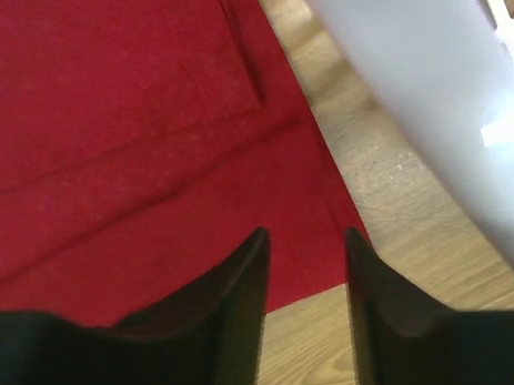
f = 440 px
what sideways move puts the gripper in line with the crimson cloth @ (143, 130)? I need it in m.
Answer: 0.071 meters left
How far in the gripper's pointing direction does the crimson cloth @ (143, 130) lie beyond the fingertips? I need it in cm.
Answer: 5.7 centimeters
